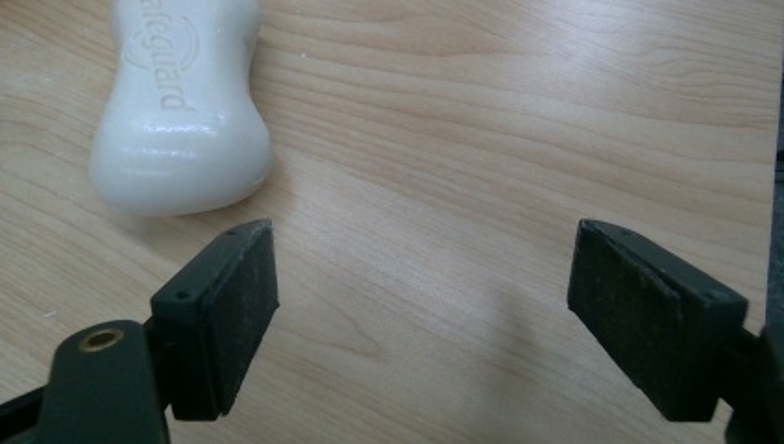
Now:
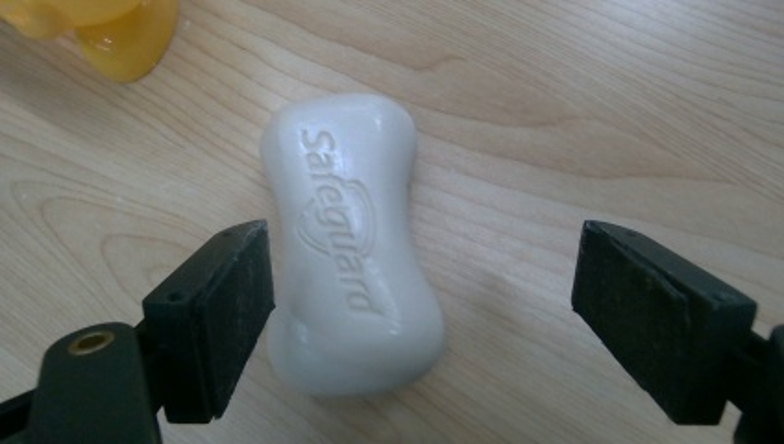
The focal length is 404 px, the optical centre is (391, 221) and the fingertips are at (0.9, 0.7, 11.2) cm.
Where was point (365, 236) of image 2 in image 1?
[186, 55]
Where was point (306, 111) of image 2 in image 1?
out of view
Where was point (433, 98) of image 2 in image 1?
[290, 6]
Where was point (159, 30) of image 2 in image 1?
out of view
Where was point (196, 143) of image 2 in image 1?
[61, 44]
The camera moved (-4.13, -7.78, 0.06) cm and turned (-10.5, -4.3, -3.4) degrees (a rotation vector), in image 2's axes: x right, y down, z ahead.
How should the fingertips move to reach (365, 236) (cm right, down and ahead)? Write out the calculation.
In image 1: (186, 55)
Lens distortion: small
Without the rotation = (186, 55) rotated by (10.5, 4.3, 3.4) degrees = (217, -44)
Parallax in y = -44 − 236 = -280 px
Pixels from centre = -44 − 221 = -265 px
Depth = (focal length × move down − pixels from centre × move ahead) ÷ parallax = (404 × (-7.78) − (-265) × 0.06) ÷ (-280) = (-3143.12 − (-15.9)) ÷ (-280) = -3127.22 ÷ (-280) = 11.2 cm
Right of the camera = (x − centre x) × depth ÷ focal length = (365 − 391) × 11.2 ÷ 404 = -0.7 cm
Down from the camera = (y − centre y) × depth ÷ focal length = (236 − 221) × 11.2 ÷ 404 = 0.4 cm
Offset = (right, down, depth) − fingertips = (-0.7, 0.4, 11.2) − (0.9, 0.7, 11.2) = (-1.6, -0.3, 0.0) cm
Would the fingertips close on that exact spot? yes
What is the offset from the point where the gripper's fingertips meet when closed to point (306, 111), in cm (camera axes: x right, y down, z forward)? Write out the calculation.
In image 1: out of view, so can't triangulate
Depth ≈ 12.1 cm
Right of the camera = (x − centre x) × depth ÷ focal length = (306 − 391) × 12.1 ÷ 404 = -2.5 cm
Down from the camera = (y − centre y) × depth ÷ focal length = (111 − 221) × 12.1 ÷ 404 = -3.3 cm
Offset = (right, down, depth) − fingertips = (-2.5, -3.3, 12.1) − (0.9, 0.7, 11.2) = (-3.4, -4.0, 0.9) cm
Would the fingertips close on that exact spot? no
